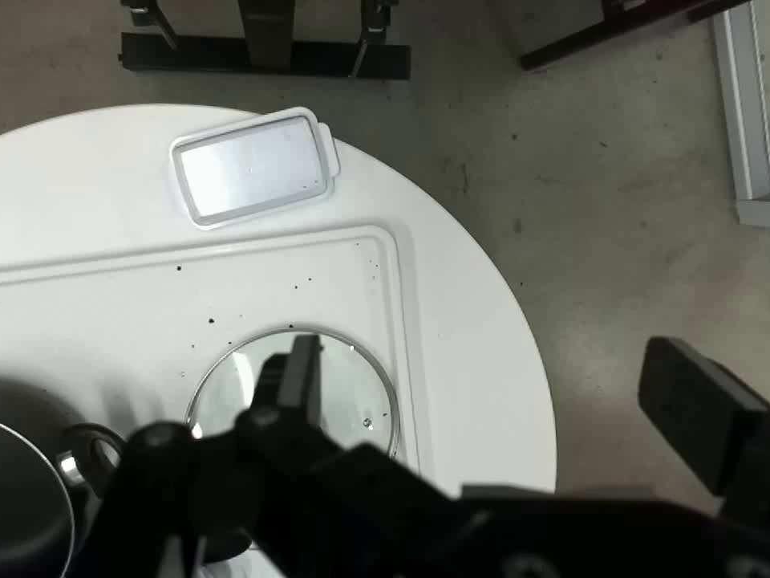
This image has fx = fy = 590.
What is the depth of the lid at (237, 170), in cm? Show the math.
Physical size ≈ 17.0 cm
Edges: (179, 187), (333, 144)
Apparent size = sqrt((333 - 179)^2 + (187 - 144)^2) = 160 px
Distance = focal length * physical size / apparent size = 590 * 17.0 / 160 = 62.7 cm
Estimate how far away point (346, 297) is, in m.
0.677
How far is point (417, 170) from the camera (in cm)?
141.4
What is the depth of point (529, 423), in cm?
72.8
